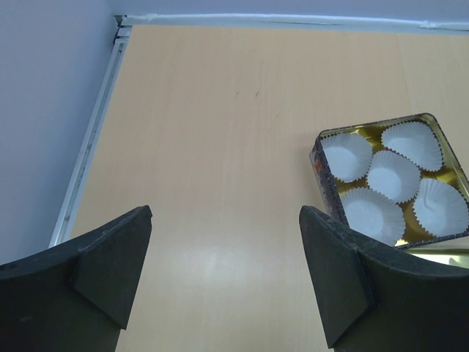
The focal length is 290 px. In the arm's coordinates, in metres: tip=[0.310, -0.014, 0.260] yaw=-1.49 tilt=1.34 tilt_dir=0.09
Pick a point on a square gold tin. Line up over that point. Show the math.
Square gold tin: at (450, 174)
Where the gripper would land: (239, 274)
Gap right in the image ~ 0.286 m
Gap up in the image ~ 0.119 m
Image right, in the arm's axes = (cos(yaw), sin(yaw)) = (cos(-1.49), sin(-1.49)) = (0.081, -0.997)
Image up, in the arm's axes = (-sin(yaw), cos(yaw)) = (0.997, 0.081)
Move = gap right * image right + gap up * image up = 0.286 * (0.081, -0.997) + 0.119 * (0.997, 0.081) = (0.142, -0.276) m
New position = tip + move = (0.310, -0.014) + (0.142, -0.276) = (0.452, -0.290) m
Distance to move = sqrt(0.142**2 + (-0.276)**2) = 0.310 m
Lined up before moving (within 0.02 m)? 0.310 >= 0.02, so no
